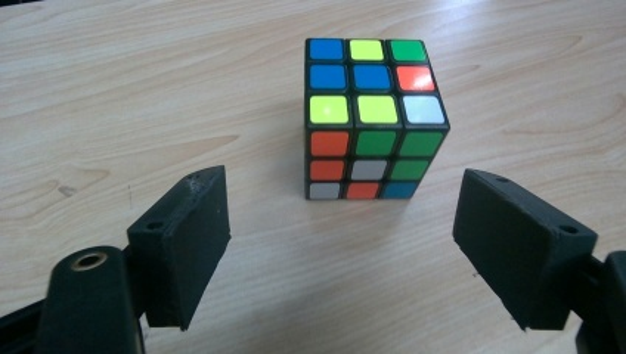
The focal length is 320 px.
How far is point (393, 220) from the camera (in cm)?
16.1
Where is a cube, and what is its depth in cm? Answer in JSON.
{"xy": [374, 118], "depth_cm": 12.3}
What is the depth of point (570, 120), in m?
0.200
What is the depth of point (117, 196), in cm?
16.6
